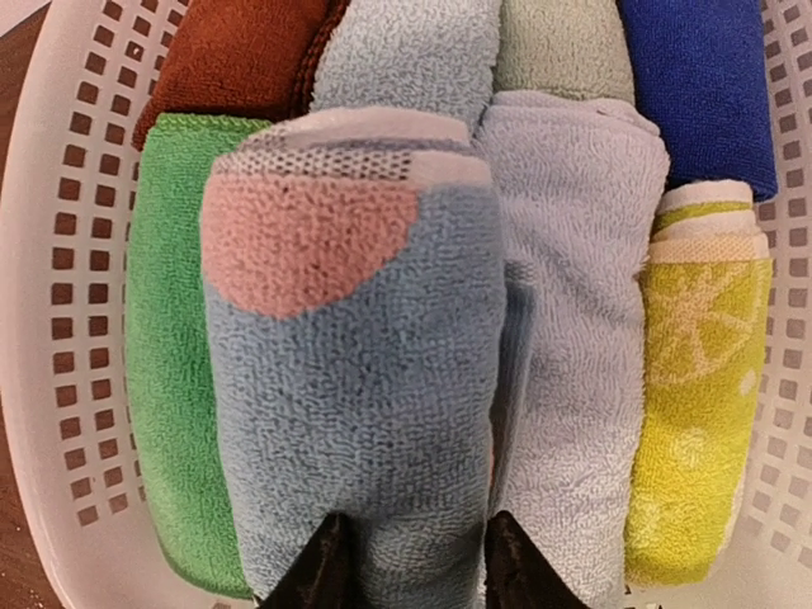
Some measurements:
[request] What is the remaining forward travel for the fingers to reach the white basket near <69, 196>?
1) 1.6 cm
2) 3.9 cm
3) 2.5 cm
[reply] 2) 3.9 cm
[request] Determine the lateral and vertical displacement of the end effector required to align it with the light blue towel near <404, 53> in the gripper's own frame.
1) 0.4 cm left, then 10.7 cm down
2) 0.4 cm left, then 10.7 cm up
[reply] 2) 0.4 cm left, then 10.7 cm up
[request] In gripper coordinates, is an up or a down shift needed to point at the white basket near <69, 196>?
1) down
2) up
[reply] 2) up
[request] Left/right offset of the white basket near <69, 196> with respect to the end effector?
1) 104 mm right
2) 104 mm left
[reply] 2) 104 mm left
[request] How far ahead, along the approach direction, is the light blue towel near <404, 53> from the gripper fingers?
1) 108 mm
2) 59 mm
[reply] 2) 59 mm
